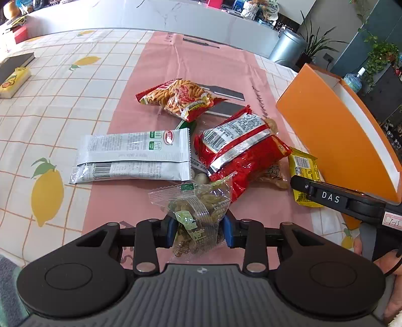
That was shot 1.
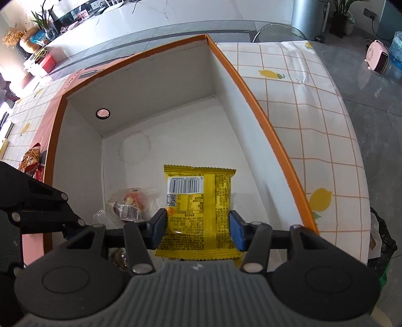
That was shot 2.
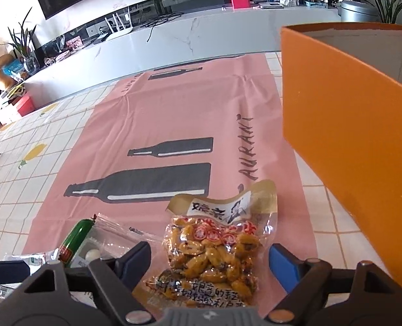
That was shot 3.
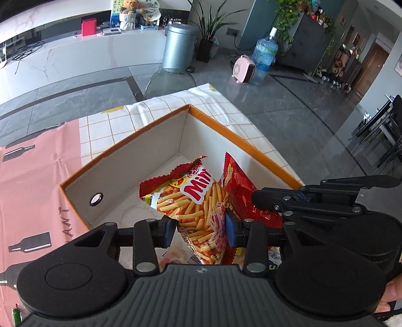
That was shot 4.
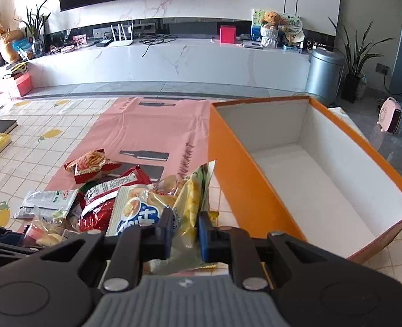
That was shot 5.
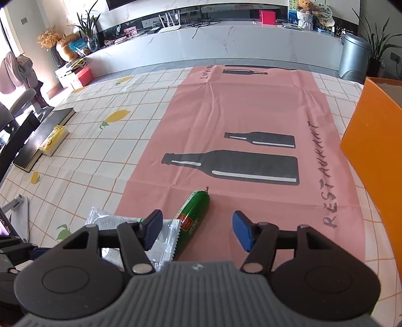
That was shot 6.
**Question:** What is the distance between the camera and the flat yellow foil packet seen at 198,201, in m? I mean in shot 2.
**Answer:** 0.143 m

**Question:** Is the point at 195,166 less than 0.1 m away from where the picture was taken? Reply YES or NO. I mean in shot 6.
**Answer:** NO

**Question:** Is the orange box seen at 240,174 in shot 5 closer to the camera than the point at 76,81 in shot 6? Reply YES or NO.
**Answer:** YES

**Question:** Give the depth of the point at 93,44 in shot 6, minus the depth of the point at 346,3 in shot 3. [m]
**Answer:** 0.448 m

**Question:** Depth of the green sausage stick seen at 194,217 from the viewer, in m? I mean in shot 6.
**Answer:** 0.174 m

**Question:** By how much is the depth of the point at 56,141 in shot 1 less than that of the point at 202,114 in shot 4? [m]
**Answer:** 0.080 m

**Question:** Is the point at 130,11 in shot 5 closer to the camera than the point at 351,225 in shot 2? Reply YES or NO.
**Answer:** NO

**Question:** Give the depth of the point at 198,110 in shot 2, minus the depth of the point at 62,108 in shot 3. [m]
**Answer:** -0.175 m

